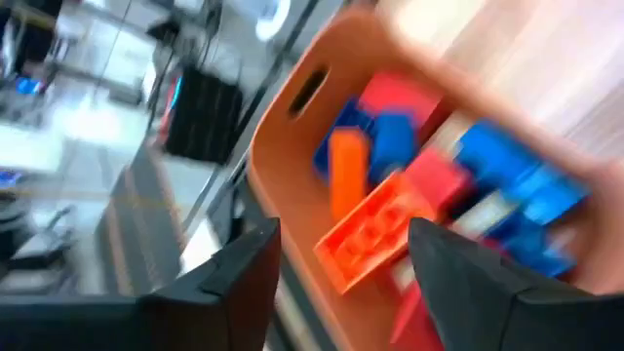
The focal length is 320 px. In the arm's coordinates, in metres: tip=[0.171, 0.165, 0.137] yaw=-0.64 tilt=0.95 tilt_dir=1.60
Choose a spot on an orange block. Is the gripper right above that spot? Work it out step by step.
Orange block: at (347, 139)
Going straight down, the gripper lands at: (463, 259)
Error right in the picture ~ -0.050 m
Error up in the picture ~ 0.081 m
Picture right, in the arm's axes = (cos(yaw), sin(yaw)) = (cos(-0.64), sin(-0.64)) = (0.802, -0.597)
Picture up, in the arm's axes = (-sin(yaw), cos(yaw)) = (0.597, 0.802)
Move = error right * picture right + error up * picture up = -0.050 * (0.802, -0.597) + 0.081 * (0.597, 0.802) = (0.008, 0.095) m
Target = tip + move = (0.171, 0.165) + (0.008, 0.095) = (0.179, 0.260) m
Length of the move = sqrt(0.008**2 + 0.095**2) = 0.095 m
Lined up (within 0.02 m)? 0.095 >= 0.02, so no
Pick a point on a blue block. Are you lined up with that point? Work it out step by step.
Blue block: at (354, 117)
Going straight down, the gripper lands at: (463, 259)
Error right in the picture ~ -0.056 m
Error up in the picture ~ 0.110 m
Picture right, in the arm's axes = (cos(yaw), sin(yaw)) = (cos(-0.64), sin(-0.64)) = (0.802, -0.597)
Picture up, in the arm's axes = (-sin(yaw), cos(yaw)) = (0.597, 0.802)
Move = error right * picture right + error up * picture up = -0.056 * (0.802, -0.597) + 0.110 * (0.597, 0.802) = (0.021, 0.122) m
Target = tip + move = (0.171, 0.165) + (0.021, 0.122) = (0.192, 0.287) m
Length of the move = sqrt(0.021**2 + 0.122**2) = 0.124 m
Lined up (within 0.02 m)? 0.124 >= 0.02, so no
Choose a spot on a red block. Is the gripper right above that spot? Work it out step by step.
Red block: at (393, 93)
Going straight down, the gripper lands at: (463, 259)
Error right in the picture ~ -0.019 m
Error up in the picture ~ 0.114 m
Picture right, in the arm's axes = (cos(yaw), sin(yaw)) = (cos(-0.64), sin(-0.64)) = (0.802, -0.597)
Picture up, in the arm's axes = (-sin(yaw), cos(yaw)) = (0.597, 0.802)
Move = error right * picture right + error up * picture up = -0.019 * (0.802, -0.597) + 0.114 * (0.597, 0.802) = (0.053, 0.103) m
Target = tip + move = (0.171, 0.165) + (0.053, 0.103) = (0.224, 0.268) m
Length of the move = sqrt(0.053**2 + 0.103**2) = 0.116 m
Lined up (within 0.02 m)? 0.116 >= 0.02, so no
